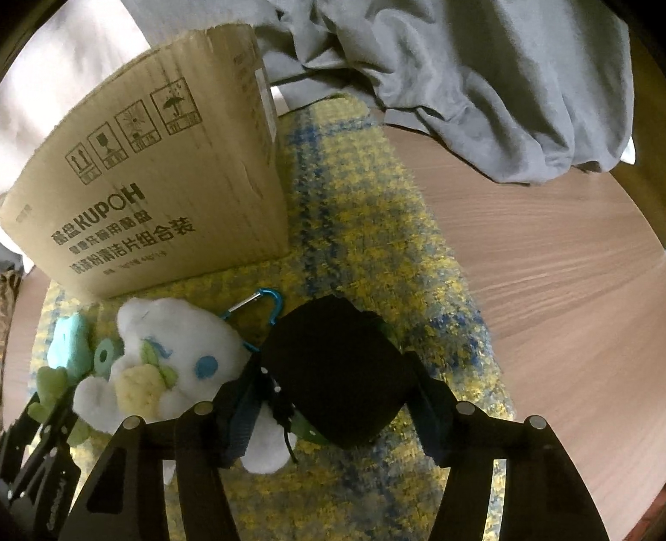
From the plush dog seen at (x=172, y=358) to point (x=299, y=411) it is 0.061 metres.
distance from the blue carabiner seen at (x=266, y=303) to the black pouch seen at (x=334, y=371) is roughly 0.091 metres
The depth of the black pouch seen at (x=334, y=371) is 0.082 metres.
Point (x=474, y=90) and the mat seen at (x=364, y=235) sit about 0.241 metres from each other.
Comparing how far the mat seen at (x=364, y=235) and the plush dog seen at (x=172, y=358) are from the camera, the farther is the mat.
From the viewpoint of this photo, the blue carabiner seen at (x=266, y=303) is 0.162 metres away.
